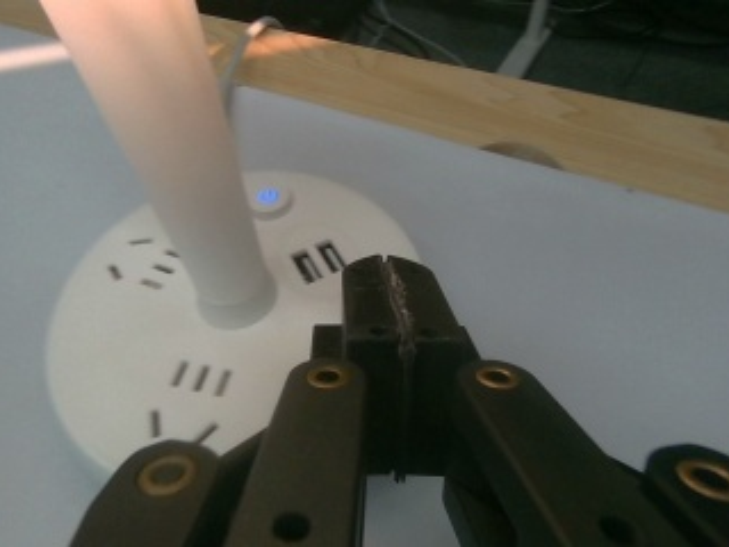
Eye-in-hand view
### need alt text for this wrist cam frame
A black robot gripper hovers over a table beside a round white base with sockets and an upright post.

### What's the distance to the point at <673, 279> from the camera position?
188 millimeters.

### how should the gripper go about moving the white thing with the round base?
Move it slowly and keep it upright, checking first that no attached cable gets pulled.

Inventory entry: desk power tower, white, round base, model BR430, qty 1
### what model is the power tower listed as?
It's listed as model BR430.

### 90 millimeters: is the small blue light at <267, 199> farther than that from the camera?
Yes.

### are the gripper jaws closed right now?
Yes, they're shut together.

